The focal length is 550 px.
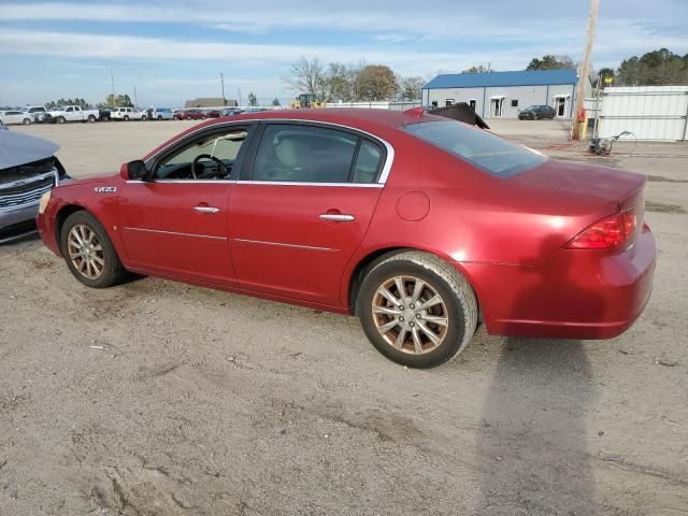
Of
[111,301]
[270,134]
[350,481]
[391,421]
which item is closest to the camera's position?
[350,481]

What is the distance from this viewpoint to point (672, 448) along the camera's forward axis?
2662mm

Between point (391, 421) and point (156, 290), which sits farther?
point (156, 290)

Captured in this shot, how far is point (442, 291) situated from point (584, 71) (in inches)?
889

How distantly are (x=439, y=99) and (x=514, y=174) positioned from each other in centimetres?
7224

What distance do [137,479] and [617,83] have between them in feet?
244

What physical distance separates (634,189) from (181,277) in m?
3.35

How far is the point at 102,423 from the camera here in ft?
9.88

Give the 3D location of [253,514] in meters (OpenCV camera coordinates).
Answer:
(-0.39, 1.09, 2.33)

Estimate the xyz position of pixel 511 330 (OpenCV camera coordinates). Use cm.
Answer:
(98, 42, 321)

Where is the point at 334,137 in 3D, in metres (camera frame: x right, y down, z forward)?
(-0.06, -0.82, 3.71)

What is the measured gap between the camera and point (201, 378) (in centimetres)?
348

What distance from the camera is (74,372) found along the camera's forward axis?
358 cm

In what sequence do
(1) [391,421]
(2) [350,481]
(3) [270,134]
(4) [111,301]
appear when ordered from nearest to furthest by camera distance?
(2) [350,481], (1) [391,421], (3) [270,134], (4) [111,301]

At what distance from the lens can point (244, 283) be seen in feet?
13.4

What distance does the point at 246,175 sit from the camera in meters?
3.98

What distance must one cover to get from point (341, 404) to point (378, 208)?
1190 mm

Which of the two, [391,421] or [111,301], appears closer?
[391,421]

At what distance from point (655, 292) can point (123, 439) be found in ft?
13.9

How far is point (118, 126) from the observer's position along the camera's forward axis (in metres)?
46.9

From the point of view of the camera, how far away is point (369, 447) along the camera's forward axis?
276cm

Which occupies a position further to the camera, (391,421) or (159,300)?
(159,300)

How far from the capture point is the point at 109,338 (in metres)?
4.09
